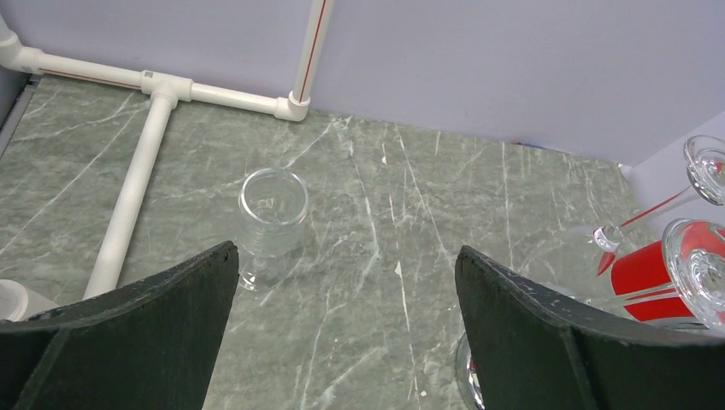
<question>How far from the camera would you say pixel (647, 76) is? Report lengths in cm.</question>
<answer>About 62.9 cm</answer>
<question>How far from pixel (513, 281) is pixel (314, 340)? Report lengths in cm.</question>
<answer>About 38.6 cm</answer>
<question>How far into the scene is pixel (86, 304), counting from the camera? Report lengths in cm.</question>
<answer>About 8.4 cm</answer>
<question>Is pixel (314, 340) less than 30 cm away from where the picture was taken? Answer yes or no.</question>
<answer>No</answer>
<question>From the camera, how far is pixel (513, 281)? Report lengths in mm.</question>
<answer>About 102 mm</answer>
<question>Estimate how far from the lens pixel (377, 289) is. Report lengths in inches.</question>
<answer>About 20.0 in</answer>
